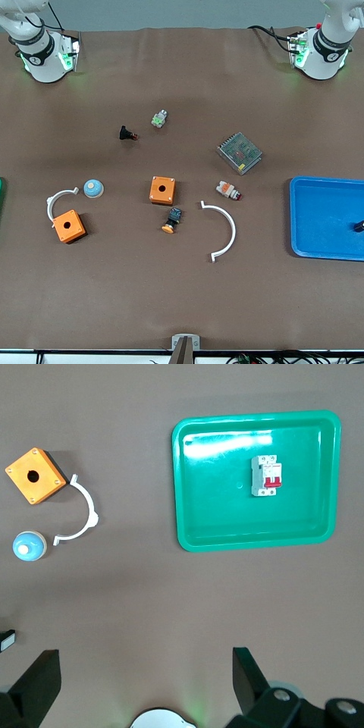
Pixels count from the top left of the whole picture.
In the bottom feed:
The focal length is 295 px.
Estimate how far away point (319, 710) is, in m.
0.10
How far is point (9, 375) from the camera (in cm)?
55.0
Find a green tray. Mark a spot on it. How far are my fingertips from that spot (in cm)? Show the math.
Where the fingertips would meet: at (146, 654), depth ≈ 16.4 cm
Green tray: at (255, 534), depth ≈ 63.0 cm
Forward = object depth - fingertip depth = 63.0 - 16.4 = 46.6 cm
Right of the fingertips ≈ 20.3 cm
Down from the fingertips ≈ -8.6 cm
Straight-line distance = √(forward² + right² + down²) = √(46.6² + 20.3² + (-8.6)²) = 51.6 cm
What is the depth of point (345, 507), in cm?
63.0
